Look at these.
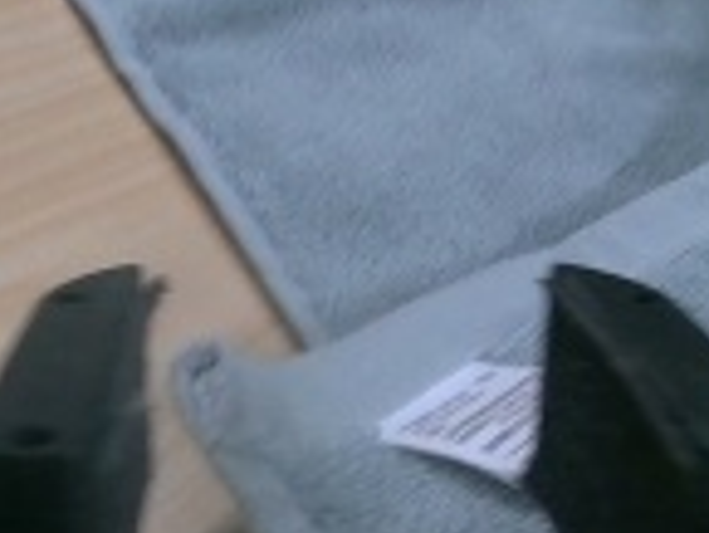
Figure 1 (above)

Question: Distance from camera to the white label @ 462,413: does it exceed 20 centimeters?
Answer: no

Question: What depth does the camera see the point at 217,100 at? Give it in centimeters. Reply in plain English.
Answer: In camera coordinates, the point at 217,100 has a depth of 22.8 centimeters.

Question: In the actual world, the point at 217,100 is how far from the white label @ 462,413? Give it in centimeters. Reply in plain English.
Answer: The estimated distance from the white label @ 462,413 to the point at 217,100 is 9.6 centimeters.

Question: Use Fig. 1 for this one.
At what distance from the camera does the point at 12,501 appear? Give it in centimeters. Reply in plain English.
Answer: The depth of the point at 12,501 is 7.0 centimeters.

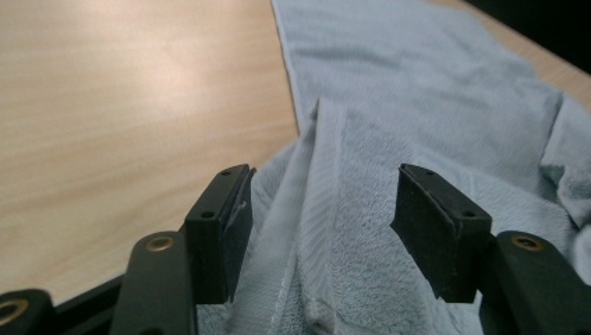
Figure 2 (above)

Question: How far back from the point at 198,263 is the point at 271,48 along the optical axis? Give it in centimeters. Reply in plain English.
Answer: The distance from the camera to the point at 271,48 exceeds that to the point at 198,263 by 21.1 centimeters.

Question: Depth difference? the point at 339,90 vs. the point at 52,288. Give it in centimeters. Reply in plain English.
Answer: The depth of the point at 339,90 exceeds that of the point at 52,288 by 14.7 centimeters.

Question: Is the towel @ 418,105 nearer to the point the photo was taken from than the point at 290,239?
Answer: no

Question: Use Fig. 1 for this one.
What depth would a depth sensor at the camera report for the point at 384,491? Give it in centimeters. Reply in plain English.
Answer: Seen from the camera, the point at 384,491 lies at a depth of 14.6 centimeters.

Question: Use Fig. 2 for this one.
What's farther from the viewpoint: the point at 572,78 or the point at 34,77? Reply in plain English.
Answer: Of the point at 572,78 and the point at 34,77, the one farther from the camera is the point at 572,78.

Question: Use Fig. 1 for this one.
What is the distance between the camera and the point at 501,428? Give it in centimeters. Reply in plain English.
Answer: From where the picture was taken, the point at 501,428 is about 16.5 centimeters away.

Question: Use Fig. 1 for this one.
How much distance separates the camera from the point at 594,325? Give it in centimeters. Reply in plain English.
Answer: The photo places the point at 594,325 at a depth of 9.4 centimeters.

